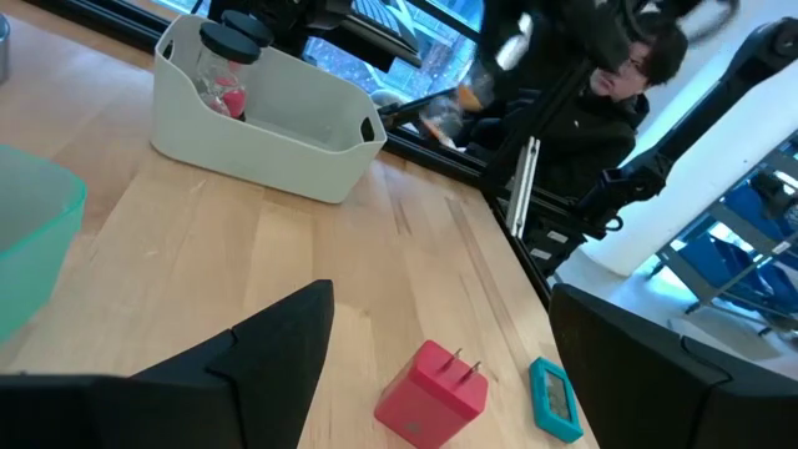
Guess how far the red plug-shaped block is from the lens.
22.7 centimeters
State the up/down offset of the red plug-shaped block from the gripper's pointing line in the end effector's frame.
11.2 centimeters down
